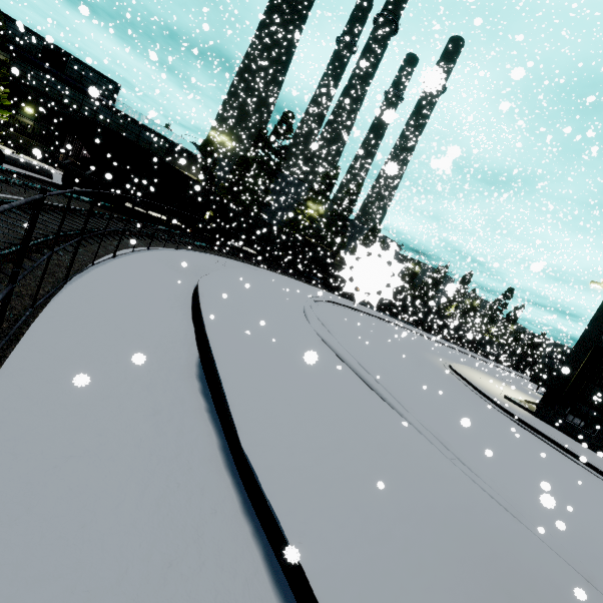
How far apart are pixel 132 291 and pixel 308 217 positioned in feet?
135

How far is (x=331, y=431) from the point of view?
5.64 metres

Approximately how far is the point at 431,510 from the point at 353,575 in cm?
224

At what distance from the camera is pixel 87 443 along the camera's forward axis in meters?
3.30

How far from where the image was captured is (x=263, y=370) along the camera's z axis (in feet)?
22.5

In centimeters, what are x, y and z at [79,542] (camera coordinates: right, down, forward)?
(-170, 184, 242)

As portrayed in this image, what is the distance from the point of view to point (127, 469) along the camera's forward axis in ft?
10.5

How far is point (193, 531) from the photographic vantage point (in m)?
2.92

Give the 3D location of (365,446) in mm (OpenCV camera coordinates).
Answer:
(1128, 2577, 5678)

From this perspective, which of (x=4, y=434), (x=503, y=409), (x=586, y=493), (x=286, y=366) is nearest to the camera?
(x=4, y=434)

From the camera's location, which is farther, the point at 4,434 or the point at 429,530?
the point at 429,530

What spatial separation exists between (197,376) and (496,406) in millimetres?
17413

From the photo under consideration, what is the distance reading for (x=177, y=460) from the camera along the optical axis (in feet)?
11.9

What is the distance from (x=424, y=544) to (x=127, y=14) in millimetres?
10125

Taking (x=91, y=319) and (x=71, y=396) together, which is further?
(x=91, y=319)

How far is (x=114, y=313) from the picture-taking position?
6573 millimetres

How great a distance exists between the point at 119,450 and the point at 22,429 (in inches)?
35.7

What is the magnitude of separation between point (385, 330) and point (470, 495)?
2491 cm

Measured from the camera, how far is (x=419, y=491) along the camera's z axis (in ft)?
16.7

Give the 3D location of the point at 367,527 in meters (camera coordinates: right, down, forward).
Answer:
(0.78, 2.69, 3.78)

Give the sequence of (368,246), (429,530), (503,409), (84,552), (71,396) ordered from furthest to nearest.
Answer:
(368,246) > (503,409) > (429,530) > (71,396) > (84,552)

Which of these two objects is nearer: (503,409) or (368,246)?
(503,409)

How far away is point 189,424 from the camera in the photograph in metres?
4.45
